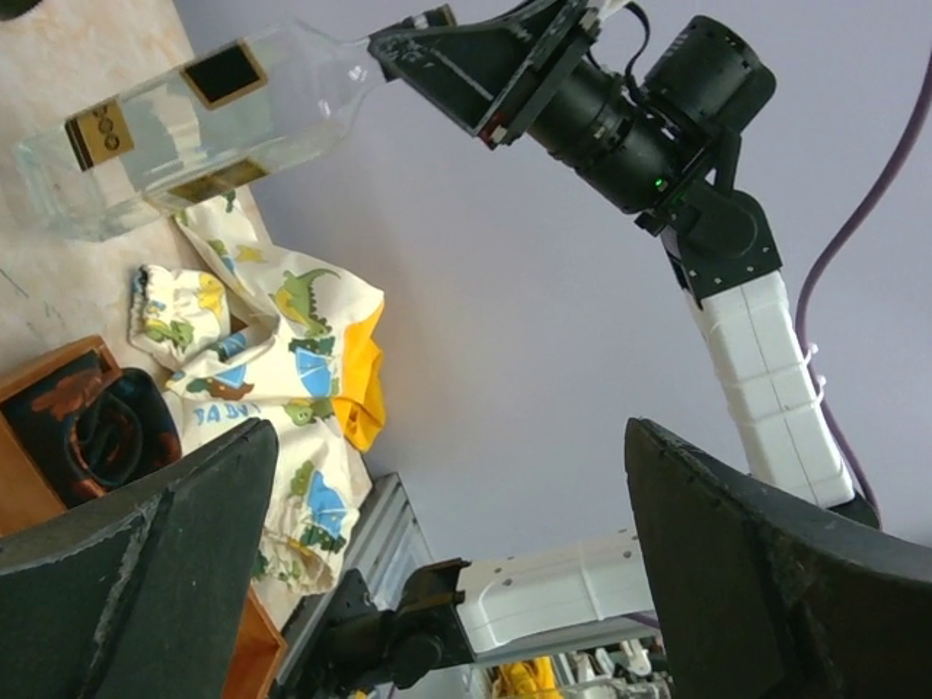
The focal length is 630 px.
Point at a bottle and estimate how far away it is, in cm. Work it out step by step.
Location: (249, 109)
Edge pixels: (31, 200), (373, 59)
Apparent span = sqrt((373 - 31)**2 + (200 - 59)**2) = 370 px
True span ~ 23.4 cm
Distance = focal length * true span / apparent span = 630 * 23.4 / 370 = 39.8 cm
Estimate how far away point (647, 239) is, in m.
0.750
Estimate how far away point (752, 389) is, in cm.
43.6
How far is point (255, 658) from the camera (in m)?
0.452
